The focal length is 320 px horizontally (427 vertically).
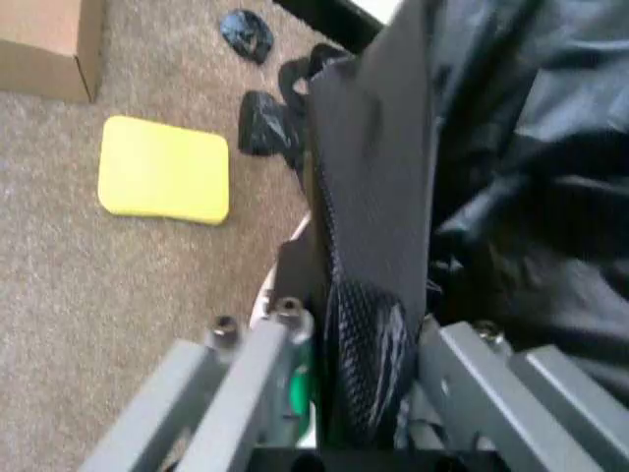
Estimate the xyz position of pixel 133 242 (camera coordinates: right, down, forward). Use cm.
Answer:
(-16.9, 0.3, 29.8)

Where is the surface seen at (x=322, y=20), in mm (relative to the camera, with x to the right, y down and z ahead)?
(14, -221, 431)

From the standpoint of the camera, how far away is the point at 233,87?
1.222ft

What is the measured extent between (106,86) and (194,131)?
0.308ft

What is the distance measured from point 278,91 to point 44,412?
0.327 meters

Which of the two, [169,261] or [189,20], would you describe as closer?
[169,261]

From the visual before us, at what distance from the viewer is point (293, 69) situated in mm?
412

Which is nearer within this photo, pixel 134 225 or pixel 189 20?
pixel 134 225

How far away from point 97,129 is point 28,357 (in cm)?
16.1

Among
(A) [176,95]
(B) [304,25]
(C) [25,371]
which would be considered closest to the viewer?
(C) [25,371]

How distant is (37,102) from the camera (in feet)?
0.955

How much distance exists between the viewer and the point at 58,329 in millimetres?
263

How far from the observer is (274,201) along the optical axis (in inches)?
14.36

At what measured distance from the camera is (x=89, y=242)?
28.5 cm

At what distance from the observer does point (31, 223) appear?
0.271 m

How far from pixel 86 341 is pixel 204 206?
131 millimetres

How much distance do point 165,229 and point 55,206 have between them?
91 millimetres

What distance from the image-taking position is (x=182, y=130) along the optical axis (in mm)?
315

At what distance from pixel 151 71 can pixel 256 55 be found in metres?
0.121

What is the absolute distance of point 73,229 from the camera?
0.282m

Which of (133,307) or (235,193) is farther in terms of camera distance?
(235,193)

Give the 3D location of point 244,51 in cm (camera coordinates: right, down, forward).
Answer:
(-8.3, -16.9, 38.6)

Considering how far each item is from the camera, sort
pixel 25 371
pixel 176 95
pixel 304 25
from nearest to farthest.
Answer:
pixel 25 371 → pixel 176 95 → pixel 304 25
